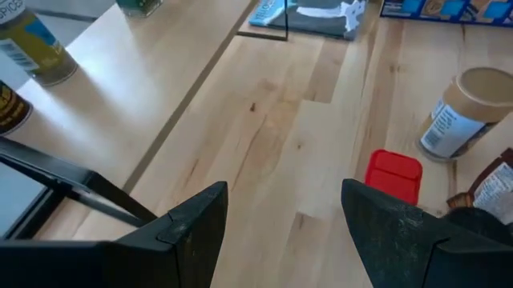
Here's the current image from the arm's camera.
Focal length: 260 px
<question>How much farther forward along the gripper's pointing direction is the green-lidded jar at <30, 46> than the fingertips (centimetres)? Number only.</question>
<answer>17.0</answer>
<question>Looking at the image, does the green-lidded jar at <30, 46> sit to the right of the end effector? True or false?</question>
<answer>False.</answer>
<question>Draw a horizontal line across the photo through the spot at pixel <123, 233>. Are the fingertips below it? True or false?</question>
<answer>False.</answer>
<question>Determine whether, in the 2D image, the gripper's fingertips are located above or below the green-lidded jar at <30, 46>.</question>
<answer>Below.</answer>
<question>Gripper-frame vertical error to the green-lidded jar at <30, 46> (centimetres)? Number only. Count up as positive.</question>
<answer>6.1</answer>
